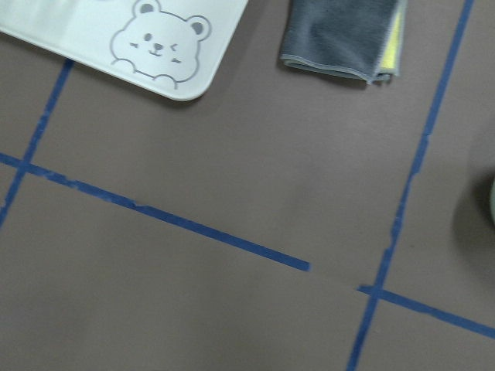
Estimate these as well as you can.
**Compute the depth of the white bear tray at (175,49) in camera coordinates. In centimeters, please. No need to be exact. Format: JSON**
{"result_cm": 39}

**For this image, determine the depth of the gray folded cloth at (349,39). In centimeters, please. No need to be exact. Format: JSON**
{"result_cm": 39}

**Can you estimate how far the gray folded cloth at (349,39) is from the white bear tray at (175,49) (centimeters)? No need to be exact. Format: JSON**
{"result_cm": 19}

